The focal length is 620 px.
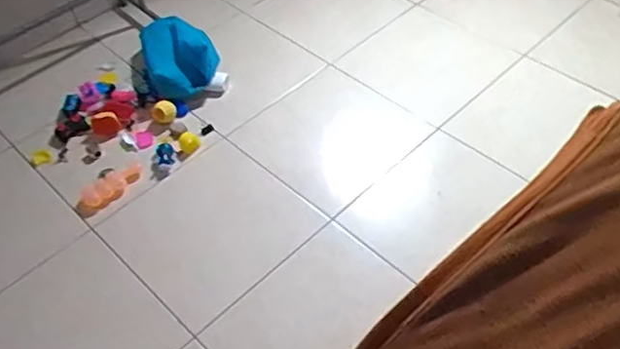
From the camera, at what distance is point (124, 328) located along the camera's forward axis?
134.5cm

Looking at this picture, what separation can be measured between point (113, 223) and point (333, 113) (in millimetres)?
733

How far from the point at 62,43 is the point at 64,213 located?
73.6cm

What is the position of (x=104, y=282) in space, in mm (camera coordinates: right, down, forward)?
(-469, 246, 1433)

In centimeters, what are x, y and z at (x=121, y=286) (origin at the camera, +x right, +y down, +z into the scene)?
(-42.9, 25.3, 142.3)

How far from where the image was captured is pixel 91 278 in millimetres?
1448

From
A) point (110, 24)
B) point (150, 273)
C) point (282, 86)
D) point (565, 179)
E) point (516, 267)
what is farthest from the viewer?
point (110, 24)

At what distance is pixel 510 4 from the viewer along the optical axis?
203.6cm

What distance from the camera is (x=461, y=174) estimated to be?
1554mm

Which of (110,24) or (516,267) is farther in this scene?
(110,24)

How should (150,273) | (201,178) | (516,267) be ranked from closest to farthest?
1. (516,267)
2. (150,273)
3. (201,178)

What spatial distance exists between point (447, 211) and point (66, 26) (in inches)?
52.67

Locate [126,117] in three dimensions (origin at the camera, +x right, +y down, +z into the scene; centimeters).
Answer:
(-52.2, -16.2, 177.0)

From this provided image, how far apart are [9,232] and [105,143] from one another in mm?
331

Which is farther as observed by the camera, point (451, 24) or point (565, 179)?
point (451, 24)

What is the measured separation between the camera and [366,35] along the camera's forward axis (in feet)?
6.580

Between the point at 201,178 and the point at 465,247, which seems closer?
the point at 465,247

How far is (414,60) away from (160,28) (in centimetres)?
79.3

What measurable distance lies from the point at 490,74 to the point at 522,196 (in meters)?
1.267

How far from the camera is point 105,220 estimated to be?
1.556 meters

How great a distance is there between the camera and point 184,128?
1732 millimetres

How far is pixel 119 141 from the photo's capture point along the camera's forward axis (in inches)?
67.28

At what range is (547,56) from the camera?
1866 millimetres
